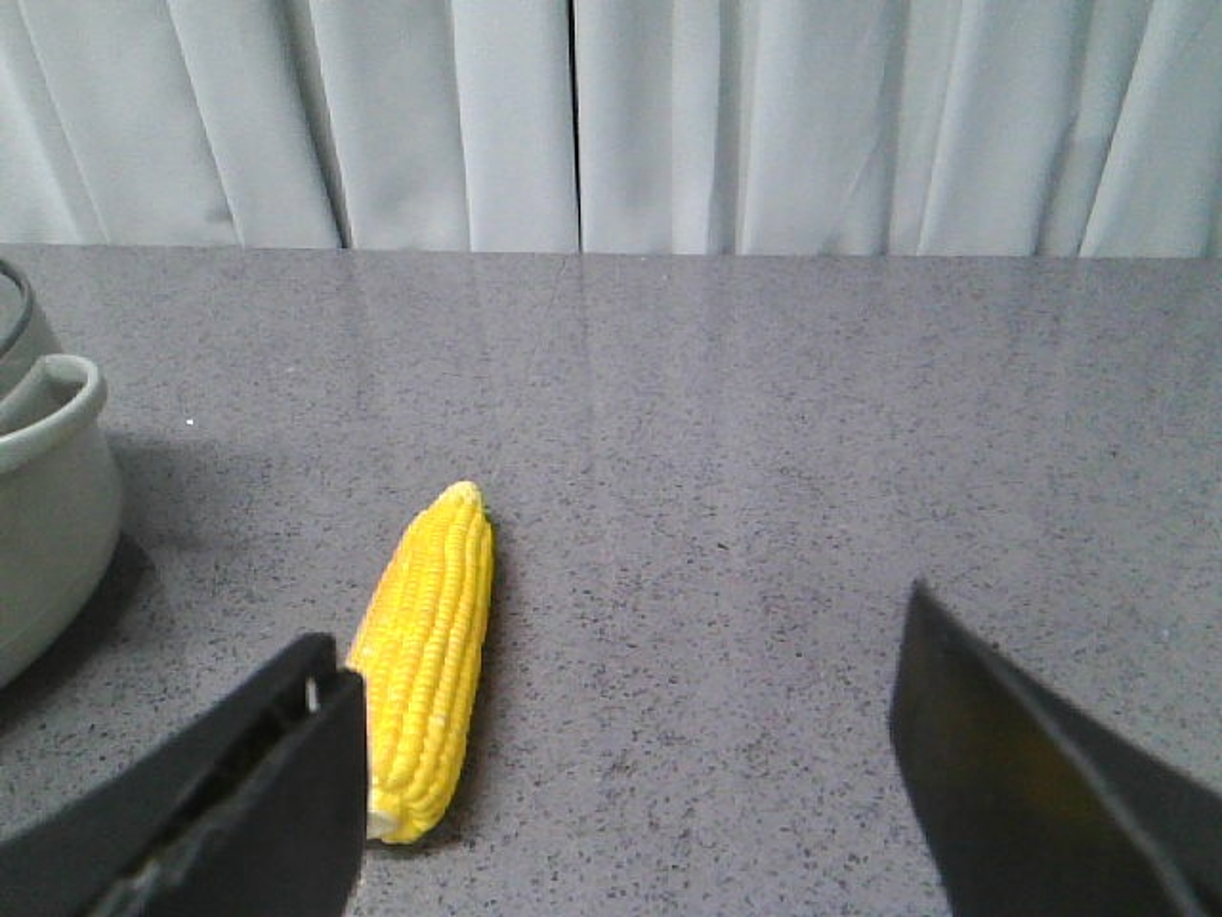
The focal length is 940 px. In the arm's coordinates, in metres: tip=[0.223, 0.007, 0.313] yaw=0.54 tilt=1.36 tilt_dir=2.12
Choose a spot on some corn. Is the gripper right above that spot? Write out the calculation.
Corn: at (432, 660)
Where the gripper would land: below the picture
Gap right in the picture ~ -0.075 m
Gap up in the picture ~ 0.163 m
Picture right, in the arm's axes = (cos(yaw), sin(yaw)) = (cos(0.54), sin(0.54)) = (0.858, 0.514)
Picture up, in the arm's axes = (-sin(yaw), cos(yaw)) = (-0.514, 0.858)
Move = gap right * picture right + gap up * picture up = -0.075 * (0.858, 0.514) + 0.163 * (-0.514, 0.858) = (-0.148, 0.101) m
New position = tip + move = (0.223, 0.007) + (-0.148, 0.101) = (0.075, 0.108) m
Length of the move = sqrt((-0.148)**2 + 0.101**2) = 0.179 m
Lined up (within 0.02 m)? 0.179 >= 0.02, so no
